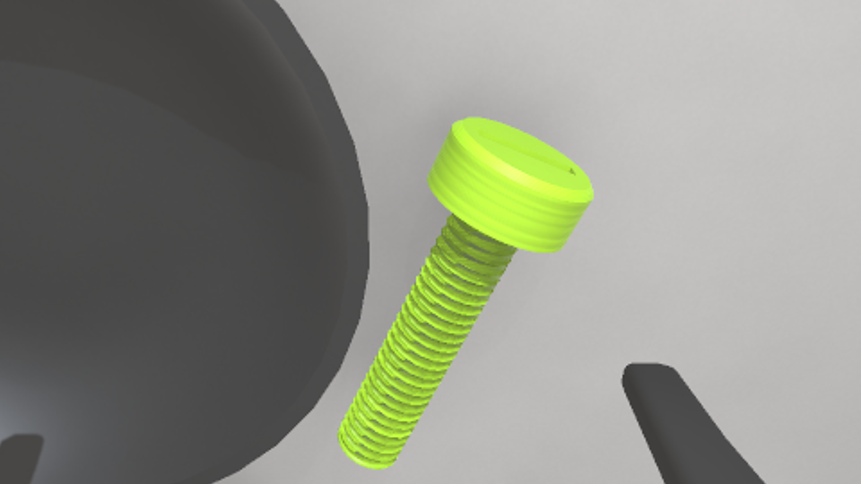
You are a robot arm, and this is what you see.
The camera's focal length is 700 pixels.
**Before grasping the bolt at (461, 271), does the gripper need to go left?**
no

**What lateral and vertical jog brings the TCP onto the line toward the bowl at (74, 190)?**
4 centimeters to the left, 1 centimeter up

**what's the forward distance to the bowl at (74, 190) from the fingertips along the tool axis**
roughly 3 centimeters

**right of the claw: point (381, 115)?**
yes

**In the approach direction, what's the distance between the fingertips and point (381, 115)?**
roughly 3 centimeters

